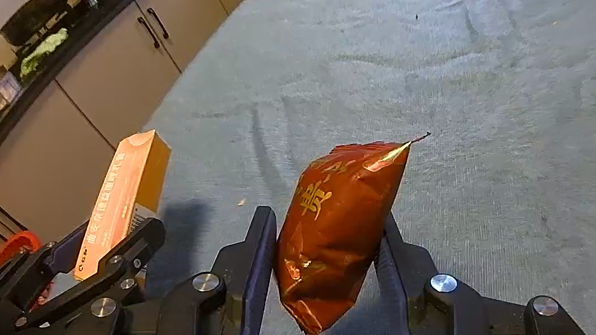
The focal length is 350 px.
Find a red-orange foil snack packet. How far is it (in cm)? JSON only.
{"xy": [343, 199], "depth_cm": 9.9}
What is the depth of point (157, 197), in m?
0.199
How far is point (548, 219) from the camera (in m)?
0.153
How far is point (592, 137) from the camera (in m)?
0.173
